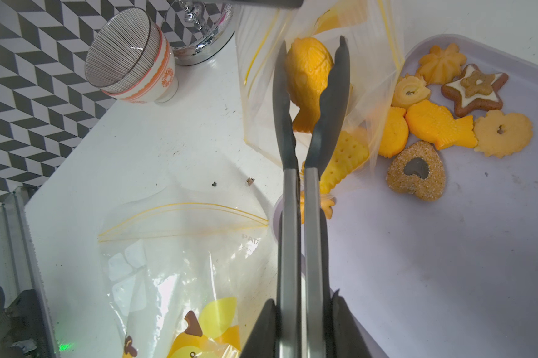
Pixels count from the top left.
[request] If the gripper must move away from the orange fish-shaped cookie located at x=433, y=125, should it shift right or left in this view?
[reply] Left.
[request] Would the part of the lilac plastic tray located at x=454, y=273 be in the half of this photo touching the neighbouring image if the neighbour went on the left?
[reply] No.
